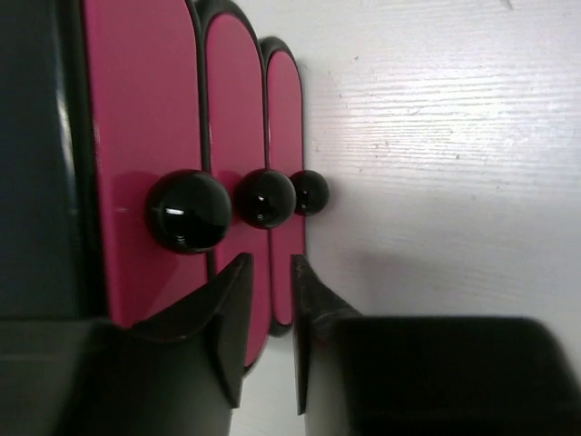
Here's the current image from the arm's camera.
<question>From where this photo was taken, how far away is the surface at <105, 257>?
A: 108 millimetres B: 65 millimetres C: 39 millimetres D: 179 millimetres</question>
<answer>A</answer>
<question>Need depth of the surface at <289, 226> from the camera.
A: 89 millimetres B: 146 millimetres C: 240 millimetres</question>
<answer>C</answer>
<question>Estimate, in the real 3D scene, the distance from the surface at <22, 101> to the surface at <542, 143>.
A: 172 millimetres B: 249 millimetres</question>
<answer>B</answer>
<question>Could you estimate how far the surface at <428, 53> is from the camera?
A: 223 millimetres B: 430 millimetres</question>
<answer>A</answer>
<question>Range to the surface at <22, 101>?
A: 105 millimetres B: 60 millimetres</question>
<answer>A</answer>
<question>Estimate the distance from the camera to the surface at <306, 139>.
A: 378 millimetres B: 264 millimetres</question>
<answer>B</answer>
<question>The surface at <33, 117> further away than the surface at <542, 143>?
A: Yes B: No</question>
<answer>B</answer>
